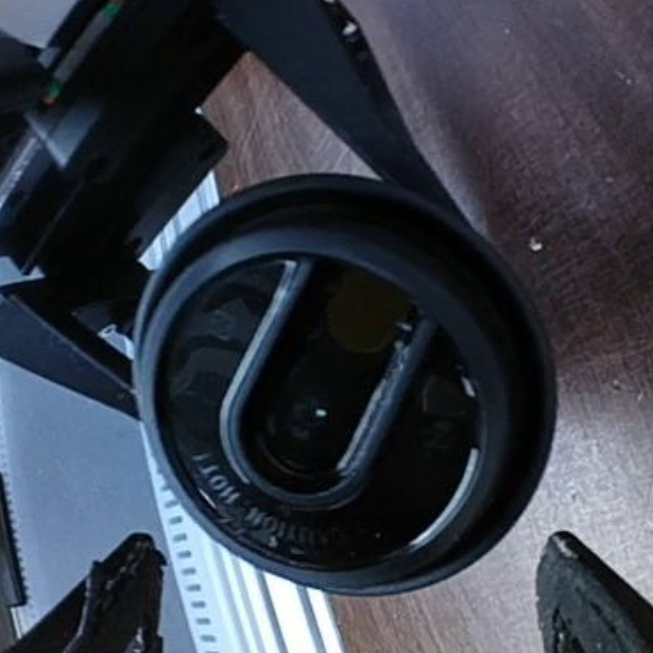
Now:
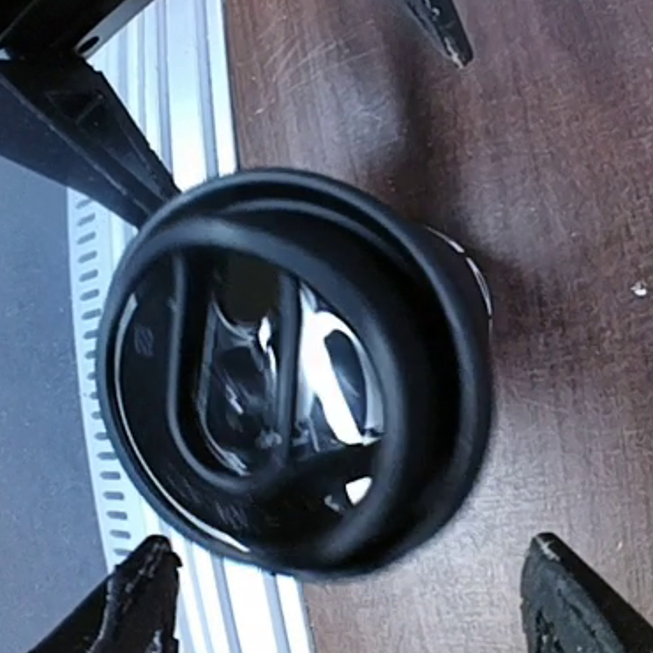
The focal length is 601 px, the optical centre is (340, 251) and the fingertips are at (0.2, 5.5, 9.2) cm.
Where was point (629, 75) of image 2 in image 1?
[491, 60]
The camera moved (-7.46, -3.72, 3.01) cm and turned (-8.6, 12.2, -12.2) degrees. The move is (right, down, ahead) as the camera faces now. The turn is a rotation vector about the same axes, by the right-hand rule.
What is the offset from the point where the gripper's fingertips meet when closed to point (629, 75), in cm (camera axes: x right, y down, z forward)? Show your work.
Same point in image 1: (491, 60)
Lens distortion: too large to triangulate
Estimated depth ≈ 19.6 cm
Right of the camera ≈ 10.6 cm
Down from the camera ≈ -6.5 cm
Offset = (right, down, depth) - fingertips = (10.6, -6.5, 19.6) - (0.2, 5.5, 9.2) = (10.4, -12.0, 10.4) cm
Between the fingers? no
